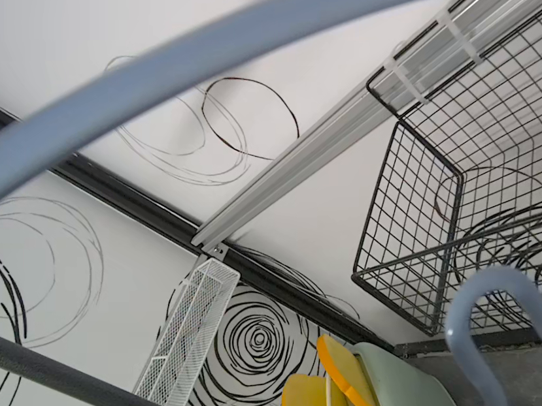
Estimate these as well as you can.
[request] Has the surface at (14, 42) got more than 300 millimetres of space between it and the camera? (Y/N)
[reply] Y
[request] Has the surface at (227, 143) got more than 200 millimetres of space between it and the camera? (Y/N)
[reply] Y
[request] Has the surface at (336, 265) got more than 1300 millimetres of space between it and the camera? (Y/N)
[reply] N
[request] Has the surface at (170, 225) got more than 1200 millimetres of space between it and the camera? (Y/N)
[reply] N
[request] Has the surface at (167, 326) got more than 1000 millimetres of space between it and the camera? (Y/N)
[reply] N
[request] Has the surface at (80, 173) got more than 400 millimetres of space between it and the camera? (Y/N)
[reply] Y
